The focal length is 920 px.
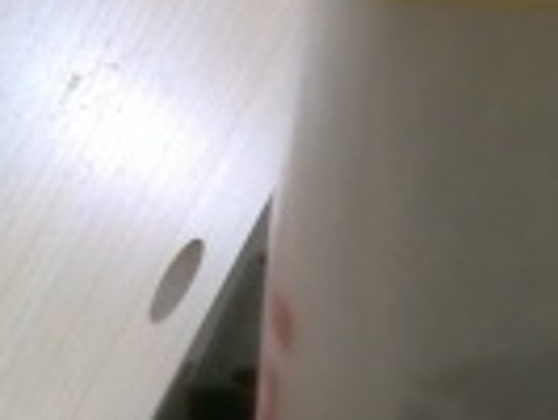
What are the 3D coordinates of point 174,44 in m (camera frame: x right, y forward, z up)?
(-0.039, 0.364, 0.064)

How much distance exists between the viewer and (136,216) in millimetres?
401

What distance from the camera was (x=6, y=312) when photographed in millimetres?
344

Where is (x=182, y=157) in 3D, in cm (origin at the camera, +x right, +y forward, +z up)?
(-4.1, 41.5, 2.3)

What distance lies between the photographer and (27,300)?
354 millimetres

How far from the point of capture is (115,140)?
35.8cm

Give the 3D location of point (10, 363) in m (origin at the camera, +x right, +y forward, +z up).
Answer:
(-0.100, 0.363, -0.059)

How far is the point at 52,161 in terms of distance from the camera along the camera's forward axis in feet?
1.073

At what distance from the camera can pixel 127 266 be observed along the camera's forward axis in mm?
419

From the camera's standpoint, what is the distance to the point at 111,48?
0.326 meters

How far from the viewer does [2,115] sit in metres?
0.289

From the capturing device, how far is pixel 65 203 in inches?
13.67
